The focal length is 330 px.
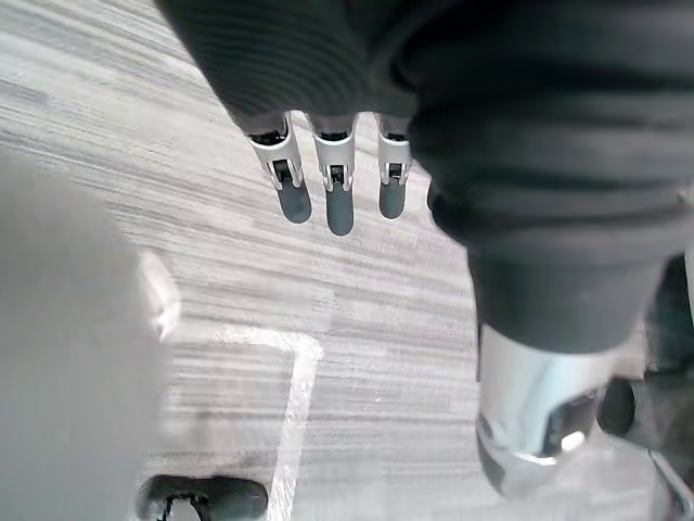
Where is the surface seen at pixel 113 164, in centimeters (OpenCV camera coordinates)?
(-36.0, -15.5, 48.4)

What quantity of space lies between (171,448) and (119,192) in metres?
0.385

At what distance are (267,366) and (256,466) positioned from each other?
0.517ft

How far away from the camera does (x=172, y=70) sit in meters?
0.529

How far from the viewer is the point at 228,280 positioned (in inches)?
21.08

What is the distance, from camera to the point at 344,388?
23.76 inches

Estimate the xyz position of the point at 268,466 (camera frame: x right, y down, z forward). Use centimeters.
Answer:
(-14.6, 32.1, 54.0)

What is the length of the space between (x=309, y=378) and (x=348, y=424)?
0.386ft

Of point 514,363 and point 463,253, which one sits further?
point 463,253

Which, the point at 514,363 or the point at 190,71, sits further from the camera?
the point at 190,71

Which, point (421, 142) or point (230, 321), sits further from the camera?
point (230, 321)

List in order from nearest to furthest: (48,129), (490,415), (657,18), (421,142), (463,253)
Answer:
(657,18), (421,142), (490,415), (48,129), (463,253)

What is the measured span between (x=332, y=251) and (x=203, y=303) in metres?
0.236

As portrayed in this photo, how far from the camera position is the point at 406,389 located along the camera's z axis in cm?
65.9

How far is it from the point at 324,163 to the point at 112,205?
1.570 ft

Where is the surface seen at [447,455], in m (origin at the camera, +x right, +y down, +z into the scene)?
(0.188, 0.387, 0.690)

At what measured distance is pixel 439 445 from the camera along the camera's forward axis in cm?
68.4

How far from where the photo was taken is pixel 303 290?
586 mm

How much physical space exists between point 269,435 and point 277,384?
82 mm

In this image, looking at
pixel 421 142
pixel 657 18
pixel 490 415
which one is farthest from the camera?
pixel 490 415

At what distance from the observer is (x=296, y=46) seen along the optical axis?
0.063 metres

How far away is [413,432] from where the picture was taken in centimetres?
65.9

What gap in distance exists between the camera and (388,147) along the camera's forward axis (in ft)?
0.454
